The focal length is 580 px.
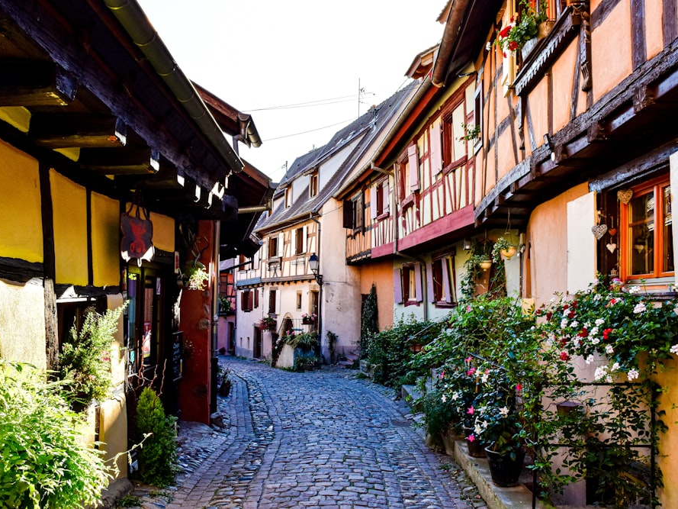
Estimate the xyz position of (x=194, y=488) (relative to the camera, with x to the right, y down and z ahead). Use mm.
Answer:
(-1392, 2241, 5574)

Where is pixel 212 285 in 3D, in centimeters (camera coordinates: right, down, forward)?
(-182, 44, 832)

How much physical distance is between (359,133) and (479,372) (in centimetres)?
1554

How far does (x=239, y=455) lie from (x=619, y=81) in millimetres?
5655

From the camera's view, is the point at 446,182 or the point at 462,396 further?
the point at 446,182

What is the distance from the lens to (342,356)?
19147 millimetres

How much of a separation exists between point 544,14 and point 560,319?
284cm

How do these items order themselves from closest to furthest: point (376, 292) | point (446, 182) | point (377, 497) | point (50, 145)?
1. point (50, 145)
2. point (377, 497)
3. point (446, 182)
4. point (376, 292)

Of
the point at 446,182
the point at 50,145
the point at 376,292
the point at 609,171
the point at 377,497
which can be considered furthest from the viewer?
the point at 376,292

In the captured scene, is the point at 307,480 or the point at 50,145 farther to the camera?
the point at 307,480

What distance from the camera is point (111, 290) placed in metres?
5.00

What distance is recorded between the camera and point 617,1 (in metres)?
3.96

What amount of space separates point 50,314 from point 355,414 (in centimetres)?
672

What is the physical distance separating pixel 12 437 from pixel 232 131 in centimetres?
583

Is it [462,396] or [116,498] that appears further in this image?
[462,396]

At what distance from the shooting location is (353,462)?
257 inches

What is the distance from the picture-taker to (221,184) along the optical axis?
21.3ft

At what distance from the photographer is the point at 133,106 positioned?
3811mm

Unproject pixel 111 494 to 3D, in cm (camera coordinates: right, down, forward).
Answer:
(-178, 187, 453)

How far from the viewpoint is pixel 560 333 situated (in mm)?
4378

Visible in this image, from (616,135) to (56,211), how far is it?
3.85 meters

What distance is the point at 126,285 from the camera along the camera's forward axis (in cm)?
555

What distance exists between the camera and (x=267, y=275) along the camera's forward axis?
81.7 feet
